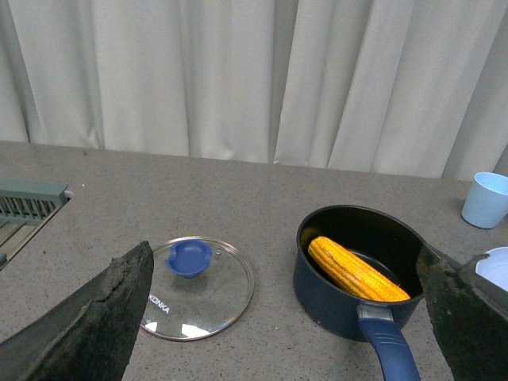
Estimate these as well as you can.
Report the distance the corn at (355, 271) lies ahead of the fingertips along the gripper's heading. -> The corn at (355, 271): 20.8 cm.
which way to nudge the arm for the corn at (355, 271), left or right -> The answer is right.
